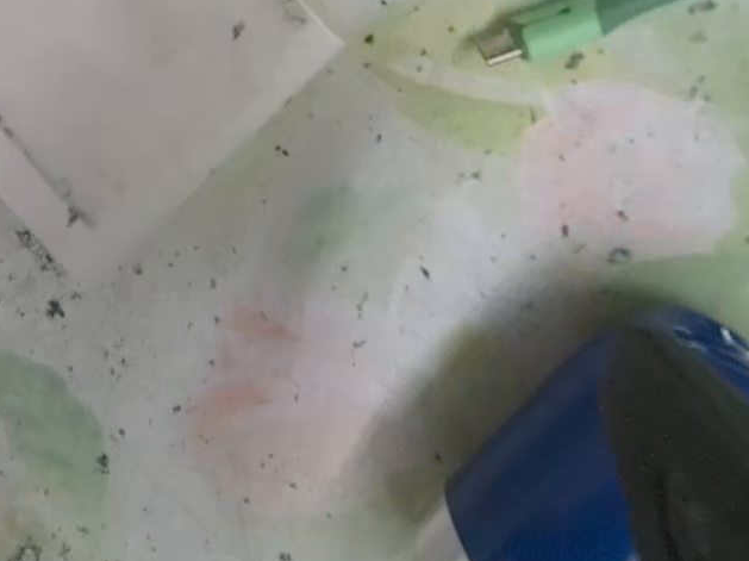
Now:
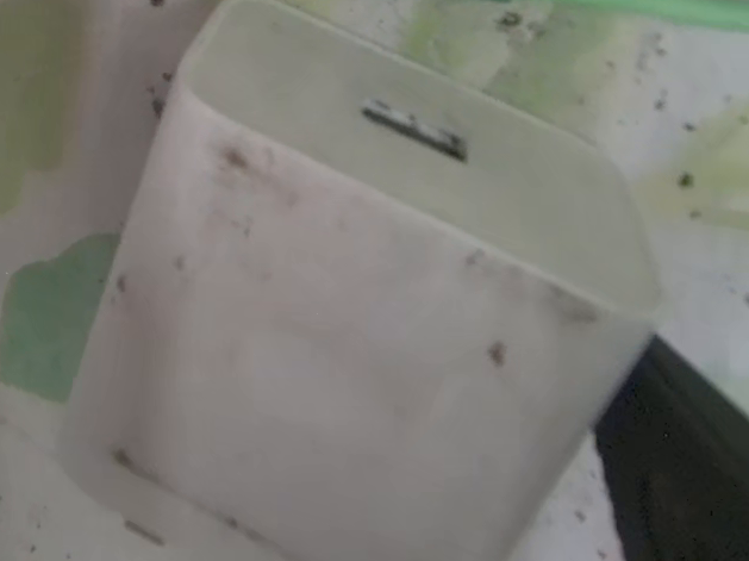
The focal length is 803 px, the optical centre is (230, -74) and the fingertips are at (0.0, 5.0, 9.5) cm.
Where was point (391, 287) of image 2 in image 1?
out of view
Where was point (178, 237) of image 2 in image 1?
out of view
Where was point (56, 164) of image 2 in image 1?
out of view
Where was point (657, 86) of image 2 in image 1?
out of view
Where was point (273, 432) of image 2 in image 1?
[65, 50]
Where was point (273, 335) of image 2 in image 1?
out of view
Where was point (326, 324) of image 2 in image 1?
out of view
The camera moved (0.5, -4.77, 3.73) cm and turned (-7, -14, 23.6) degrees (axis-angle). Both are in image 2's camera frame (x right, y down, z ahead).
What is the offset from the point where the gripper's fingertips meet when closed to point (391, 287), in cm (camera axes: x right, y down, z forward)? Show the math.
Same point in image 1: out of view, so can't triangulate
Depth by eye ~ 8.2 cm
Right of the camera ~ 1.6 cm
Down from the camera ~ 3.4 cm
Offset = (right, down, depth) - fingertips = (1.6, 3.4, 8.2) - (0.0, 5.0, 9.5) = (1.6, -1.6, -1.3) cm
Between the fingers? no
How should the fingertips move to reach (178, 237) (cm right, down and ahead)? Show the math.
Same point in image 1: out of view, so can't triangulate
Depth by eye ~ 8.7 cm
Right of the camera ~ -0.6 cm
Down from the camera ~ 3.2 cm
Offset = (right, down, depth) - fingertips = (-0.6, 3.2, 8.7) - (0.0, 5.0, 9.5) = (-0.6, -1.8, -0.8) cm
Between the fingers? no
